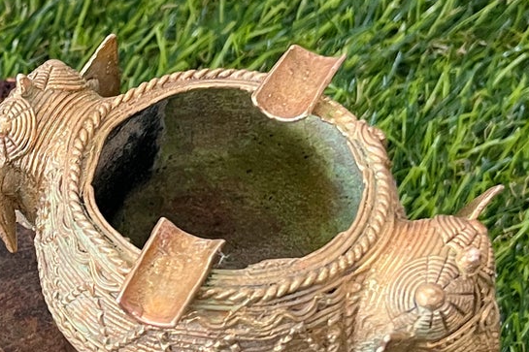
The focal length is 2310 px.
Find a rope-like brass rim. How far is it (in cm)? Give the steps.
Location: (275, 267)
Endpoints: (73, 146), (380, 233)
Size in the image = √((380 − 73)² + (233 − 146)²) = 319 px
Physical size ≈ 7.2 cm
Distance from the camera = focal length × physical size / size in the image = 2310 × 7.2 / 319 = 52.1 cm
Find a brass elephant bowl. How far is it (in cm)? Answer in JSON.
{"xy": [240, 240], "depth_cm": 56.4}
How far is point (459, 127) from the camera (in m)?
0.736
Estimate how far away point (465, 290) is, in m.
0.508
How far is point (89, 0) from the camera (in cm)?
77.3
